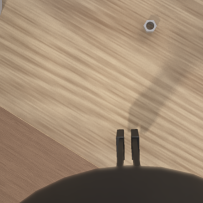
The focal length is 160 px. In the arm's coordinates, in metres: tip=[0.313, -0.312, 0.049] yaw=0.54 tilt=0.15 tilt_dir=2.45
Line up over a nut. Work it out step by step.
Nut: pixel (151, 23)
Spot straight below the gripper: (128, 135)
Offset right in the picture: about 0.023 m
Offset up in the picture: about 0.096 m
Picture right, in the arm's axes = (cos(yaw), sin(yaw)) = (cos(0.54), sin(0.54)) = (0.858, 0.514)
Picture up, in the arm's axes = (-sin(yaw), cos(yaw)) = (-0.514, 0.858)
Move = offset right * picture right + offset up * picture up = 0.023 * (0.858, 0.514) + 0.096 * (-0.514, 0.858) = (-0.030, 0.094) m
Goal = tip + move = (0.313, -0.312) + (-0.030, 0.094) = (0.283, -0.218) m
Distance to move = sqrt((-0.030)^2 + 0.094^2) = 0.099 m
Lined up already (within 0.02 m)? 0.099 >= 0.02, so no
